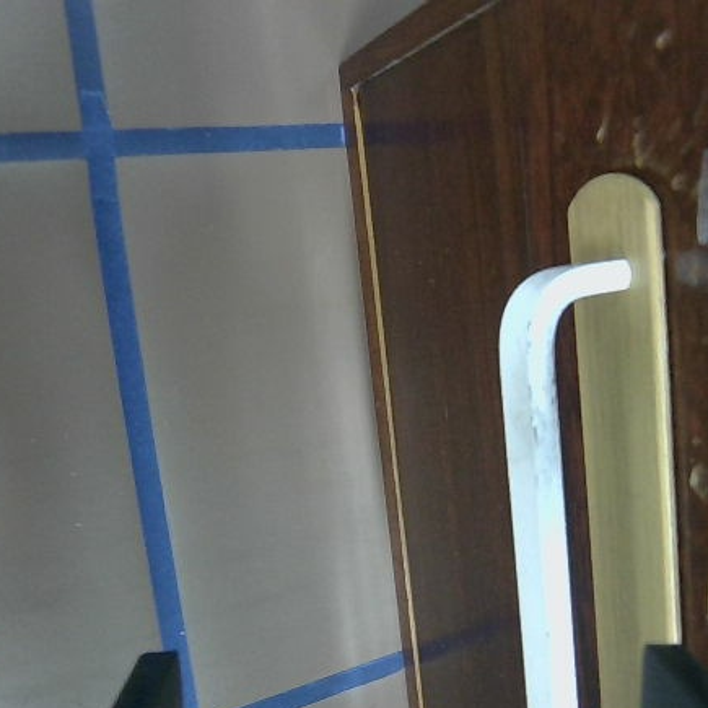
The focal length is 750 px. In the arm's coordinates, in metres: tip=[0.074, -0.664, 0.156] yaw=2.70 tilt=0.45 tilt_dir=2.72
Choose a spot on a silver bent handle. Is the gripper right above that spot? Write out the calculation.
Silver bent handle: at (536, 305)
Spot straight below the gripper: (207, 500)
Gap right in the image ~ 0.040 m
Gap up in the image ~ 0.075 m
Image right, in the arm's axes = (cos(yaw), sin(yaw)) = (cos(2.70), sin(2.70)) = (-0.904, 0.427)
Image up, in the arm's axes = (-sin(yaw), cos(yaw)) = (-0.427, -0.904)
Move = gap right * image right + gap up * image up = 0.040 * (-0.904, 0.427) + 0.075 * (-0.427, -0.904) = (-0.068, -0.051) m
New position = tip + move = (0.074, -0.664) + (-0.068, -0.051) = (0.006, -0.715) m
Distance to move = sqrt((-0.068)**2 + (-0.051)**2) = 0.085 m
Lined up (within 0.02 m)? 0.085 >= 0.02, so no
